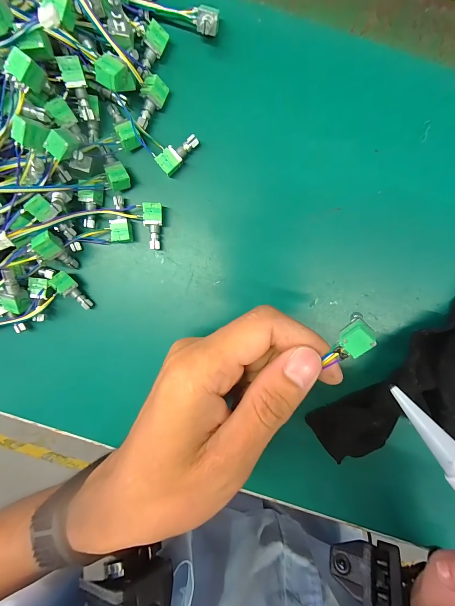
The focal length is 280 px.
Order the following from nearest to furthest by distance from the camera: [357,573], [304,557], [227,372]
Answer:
[227,372] < [357,573] < [304,557]

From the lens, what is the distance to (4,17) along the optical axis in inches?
4.94

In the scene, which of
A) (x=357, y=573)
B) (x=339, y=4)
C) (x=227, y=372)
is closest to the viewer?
(x=227, y=372)

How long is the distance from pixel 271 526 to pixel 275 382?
21.6 centimetres

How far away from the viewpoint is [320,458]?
197 millimetres

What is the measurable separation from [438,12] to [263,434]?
0.263 metres

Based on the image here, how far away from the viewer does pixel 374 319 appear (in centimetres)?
18.7

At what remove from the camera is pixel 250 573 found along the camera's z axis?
0.205 meters

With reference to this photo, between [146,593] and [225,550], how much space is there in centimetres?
10.7

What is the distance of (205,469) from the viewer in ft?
0.389

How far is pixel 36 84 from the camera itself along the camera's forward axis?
14.1 centimetres

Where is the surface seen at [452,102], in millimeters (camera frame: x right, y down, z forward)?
(139, -123, 170)

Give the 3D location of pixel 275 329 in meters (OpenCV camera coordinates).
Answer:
(0.022, 0.012, 0.127)

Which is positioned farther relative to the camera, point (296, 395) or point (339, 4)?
point (339, 4)

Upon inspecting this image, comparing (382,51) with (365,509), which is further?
(365,509)

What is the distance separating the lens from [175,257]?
18.5cm

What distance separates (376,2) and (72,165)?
20.7 centimetres

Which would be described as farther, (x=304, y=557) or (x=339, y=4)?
(x=304, y=557)

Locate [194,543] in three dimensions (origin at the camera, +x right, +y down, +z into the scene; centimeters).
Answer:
(-2.8, 20.0, 23.0)

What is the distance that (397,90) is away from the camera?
0.557ft

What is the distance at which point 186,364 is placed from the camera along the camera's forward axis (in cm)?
11.9

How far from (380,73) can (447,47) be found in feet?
0.144
